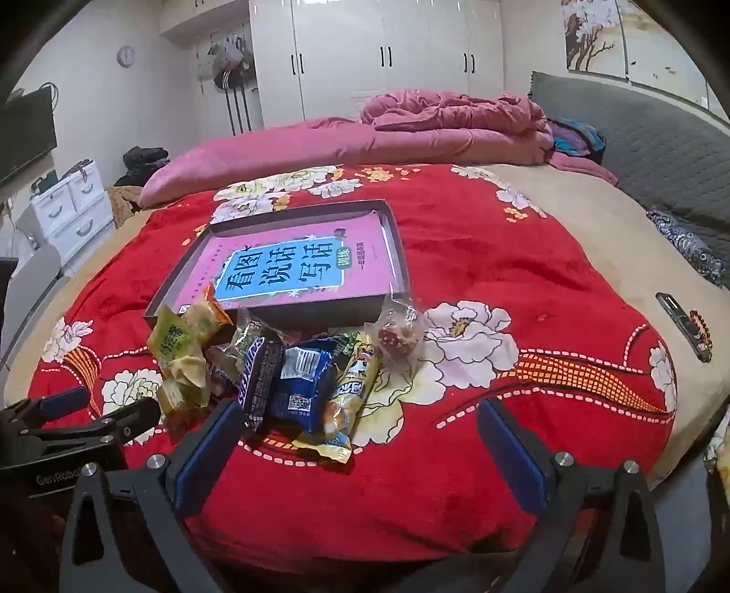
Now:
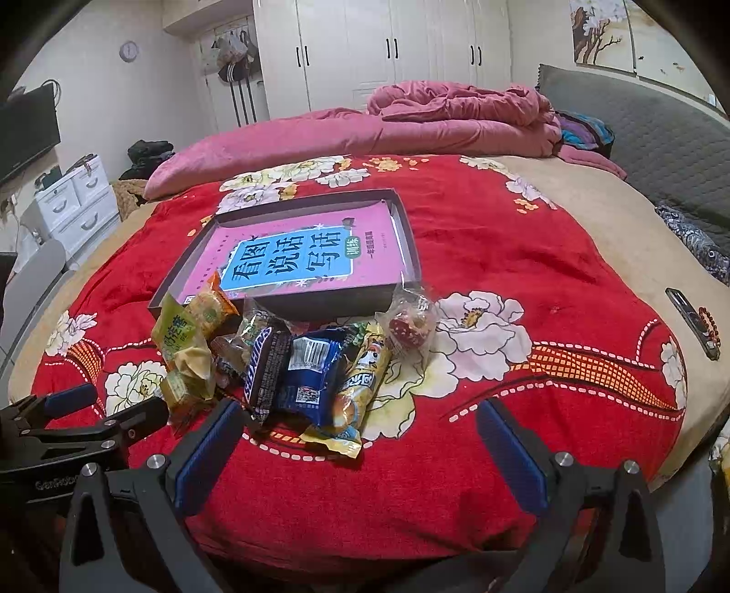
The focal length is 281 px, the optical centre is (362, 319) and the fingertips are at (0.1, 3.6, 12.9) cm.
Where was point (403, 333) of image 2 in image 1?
[391, 343]
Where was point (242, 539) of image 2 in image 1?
[234, 541]
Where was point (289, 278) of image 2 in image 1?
[282, 288]
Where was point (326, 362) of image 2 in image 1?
[317, 371]
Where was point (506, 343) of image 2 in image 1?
[493, 351]
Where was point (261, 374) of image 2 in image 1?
[254, 382]
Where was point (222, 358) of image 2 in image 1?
[216, 367]
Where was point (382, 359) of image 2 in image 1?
[371, 368]
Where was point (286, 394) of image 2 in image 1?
[278, 402]
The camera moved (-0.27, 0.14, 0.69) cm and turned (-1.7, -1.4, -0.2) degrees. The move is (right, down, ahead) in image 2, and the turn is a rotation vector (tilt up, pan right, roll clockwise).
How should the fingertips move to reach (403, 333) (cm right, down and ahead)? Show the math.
Match in image 1: (391, 343)
Lens distortion: small
Corrected for the turn = (391, 343) rotated by (1.7, 1.4, 0.2) degrees = (398, 335)
Disparity in x = 398 - 403 = -5 px, too small to triangulate
Estimated depth ≈ 19.9 cm
Right of the camera = (x - centre x) × depth / focal length = (403 - 362) × 19.9 / 281 = 2.9 cm
Down from the camera = (y - centre y) × depth / focal length = (333 - 319) × 19.9 / 281 = 1.0 cm
Offset = (right, down, depth) - fingertips = (2.9, 1.0, 19.9) - (0.1, 3.6, 12.9) = (2.8, -2.6, 7.0) cm
If I closed now, would that point be between the fingertips? no
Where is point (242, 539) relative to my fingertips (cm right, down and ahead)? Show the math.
Match in image 1: (234, 541)
Lens distortion: too large to triangulate
Estimated depth ≈ 12.8 cm
Right of the camera ≈ -7.8 cm
Down from the camera ≈ 14.3 cm
Offset = (right, down, depth) - fingertips = (-7.8, 14.3, 12.8) - (0.1, 3.6, 12.9) = (-7.9, 10.7, -0.1) cm
If I closed now, would that point be between the fingertips? no
